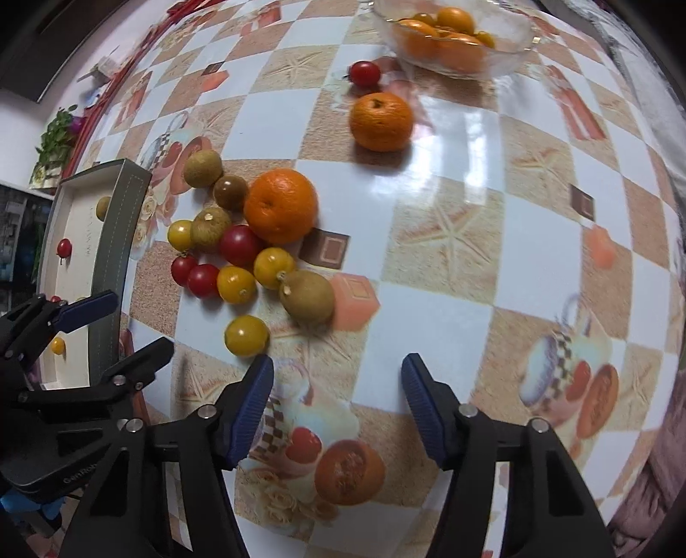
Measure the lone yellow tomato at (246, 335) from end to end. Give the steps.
Real size ≈ 2.3 cm
Edges: (246, 314), (246, 358)
Size in the image = 358 - 314 = 44 px
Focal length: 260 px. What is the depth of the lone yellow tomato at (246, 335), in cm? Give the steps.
Depth = focal length × real size / size in the image = 260 × 2.3 / 44 = 13.6 cm
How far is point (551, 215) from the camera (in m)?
0.115
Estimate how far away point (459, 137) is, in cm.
12.8
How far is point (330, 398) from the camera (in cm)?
13.5
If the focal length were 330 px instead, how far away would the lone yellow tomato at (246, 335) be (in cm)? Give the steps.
Depth = focal length × real size / size in the image = 330 × 2.3 / 44 = 17.2 cm
